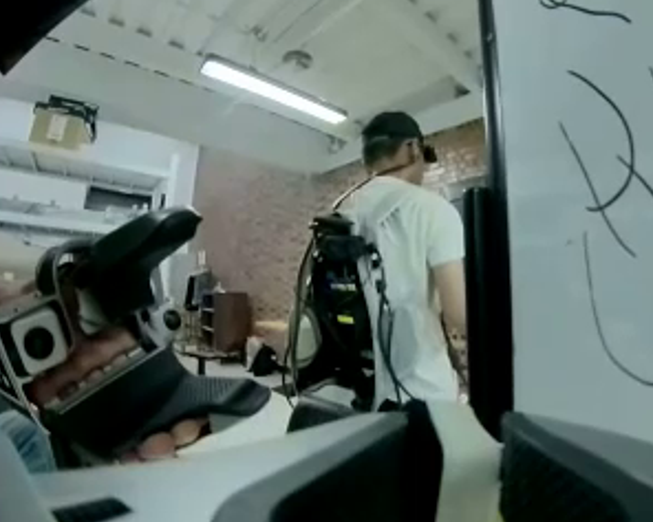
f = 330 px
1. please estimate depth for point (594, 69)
approximately 93mm
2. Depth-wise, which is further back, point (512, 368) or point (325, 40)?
point (325, 40)
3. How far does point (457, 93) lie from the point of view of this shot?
approximately 2705mm
